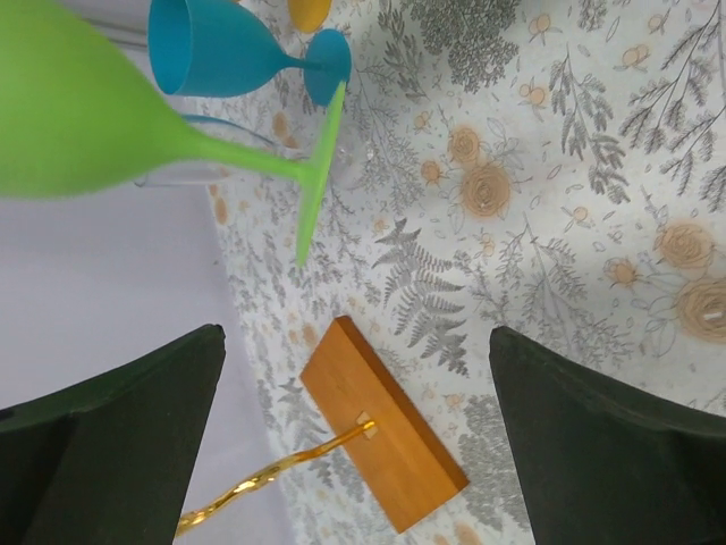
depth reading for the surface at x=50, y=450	0.067m
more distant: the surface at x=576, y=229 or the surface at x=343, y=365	the surface at x=343, y=365
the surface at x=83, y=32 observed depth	0.148m
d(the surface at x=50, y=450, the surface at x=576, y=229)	0.318m
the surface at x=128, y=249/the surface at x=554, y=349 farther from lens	the surface at x=128, y=249
